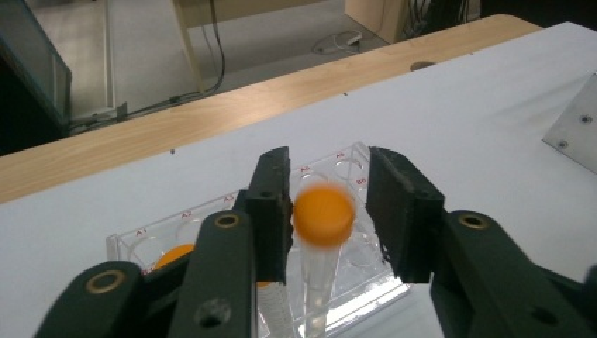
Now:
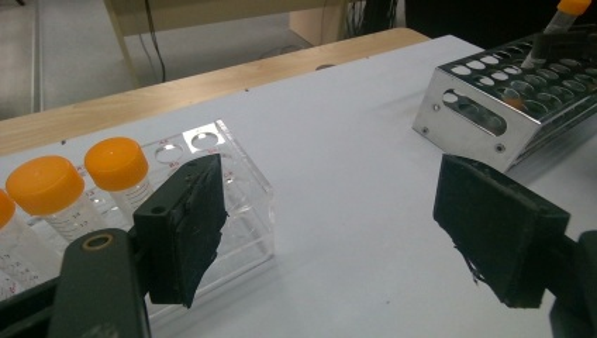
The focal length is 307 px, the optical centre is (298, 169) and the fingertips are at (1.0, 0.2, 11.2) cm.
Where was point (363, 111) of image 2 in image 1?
[480, 119]
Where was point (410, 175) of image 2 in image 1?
[551, 198]
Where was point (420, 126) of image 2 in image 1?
[555, 139]
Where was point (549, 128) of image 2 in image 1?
out of view
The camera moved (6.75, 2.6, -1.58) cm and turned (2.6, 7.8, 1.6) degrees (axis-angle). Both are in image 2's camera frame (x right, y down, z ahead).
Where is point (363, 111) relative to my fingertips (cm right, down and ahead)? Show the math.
In image 1: (480, 119)
Lens distortion: small
Without the rotation = (480, 119) rotated by (-2.6, -7.8, -1.6) degrees = (425, 132)
Disparity in x = 425 - 363 = 62 px
Pixels from centre = 425 - 298 = 127 px
Depth = (focal length * move right - pixels from centre * move ahead) / disparity = (307 * 6.75 - 127 * (-1.58)) / 62 = (2072.25 - (-200.66)) / 62 = 2272.91 / 62 = 36.7 cm
Right of the camera: about 7.9 cm
Down from the camera: about -6.8 cm
Offset = (right, down, depth) - fingertips = (7.9, -6.8, 36.7) - (1.0, 0.2, 11.2) = (6.9, -7.0, 25.5) cm
Between the fingers? no
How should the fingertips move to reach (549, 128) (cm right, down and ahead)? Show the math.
In image 1: out of view, so can't triangulate
Estimated depth: about 26.3 cm
Right of the camera: about 21.8 cm
Down from the camera: about -3.5 cm
Offset = (right, down, depth) - fingertips = (21.8, -3.5, 26.3) - (1.0, 0.2, 11.2) = (20.8, -3.7, 15.1) cm
Between the fingers? no
